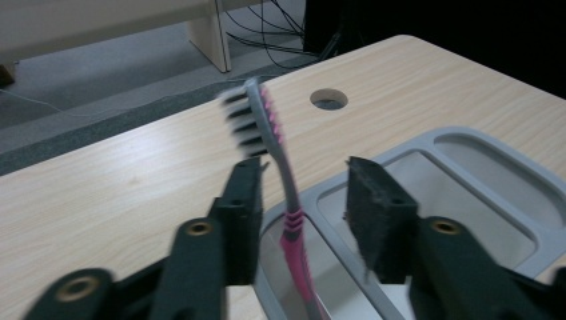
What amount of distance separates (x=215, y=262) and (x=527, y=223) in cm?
13.5

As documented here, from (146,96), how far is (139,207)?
1.44 meters

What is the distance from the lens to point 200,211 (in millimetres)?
264

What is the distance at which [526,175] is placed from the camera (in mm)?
147

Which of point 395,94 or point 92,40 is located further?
point 92,40

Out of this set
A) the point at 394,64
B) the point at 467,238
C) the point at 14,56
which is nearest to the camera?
the point at 467,238

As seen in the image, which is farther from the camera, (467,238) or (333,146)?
(333,146)

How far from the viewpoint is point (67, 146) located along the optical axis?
1.26 meters

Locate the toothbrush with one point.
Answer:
(283,171)

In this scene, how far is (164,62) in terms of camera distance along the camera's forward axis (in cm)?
177.0

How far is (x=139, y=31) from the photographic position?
1318mm

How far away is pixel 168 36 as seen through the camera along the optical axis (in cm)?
201.0

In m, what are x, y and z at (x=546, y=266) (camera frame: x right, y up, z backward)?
(0.102, -0.041, -0.112)

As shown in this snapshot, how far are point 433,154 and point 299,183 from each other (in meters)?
0.15

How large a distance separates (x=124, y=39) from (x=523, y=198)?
2.38m

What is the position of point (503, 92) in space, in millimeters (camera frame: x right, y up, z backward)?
(303, 93, -394)

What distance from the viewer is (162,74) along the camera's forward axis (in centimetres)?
167.4

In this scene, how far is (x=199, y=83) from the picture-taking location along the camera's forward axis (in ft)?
5.27
